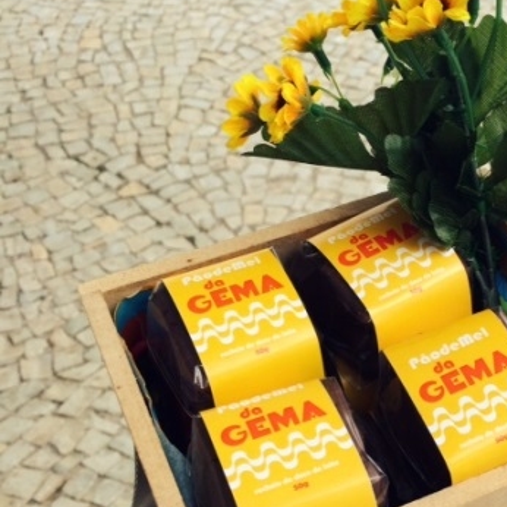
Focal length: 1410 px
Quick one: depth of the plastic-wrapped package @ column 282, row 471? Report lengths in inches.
about 22.8 inches
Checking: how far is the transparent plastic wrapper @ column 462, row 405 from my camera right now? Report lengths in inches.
about 23.7 inches
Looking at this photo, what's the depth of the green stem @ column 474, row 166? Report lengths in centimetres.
about 63.4 centimetres
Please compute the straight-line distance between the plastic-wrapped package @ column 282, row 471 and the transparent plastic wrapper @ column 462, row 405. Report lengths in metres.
about 0.082 metres
